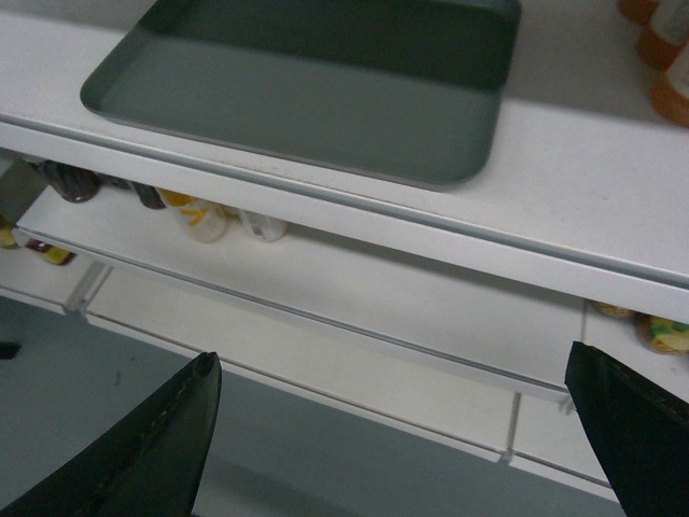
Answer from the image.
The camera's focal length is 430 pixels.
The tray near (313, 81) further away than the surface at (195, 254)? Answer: No
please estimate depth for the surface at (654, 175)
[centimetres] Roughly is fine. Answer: Approximately 32 cm
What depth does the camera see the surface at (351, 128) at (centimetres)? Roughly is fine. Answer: Approximately 34 cm
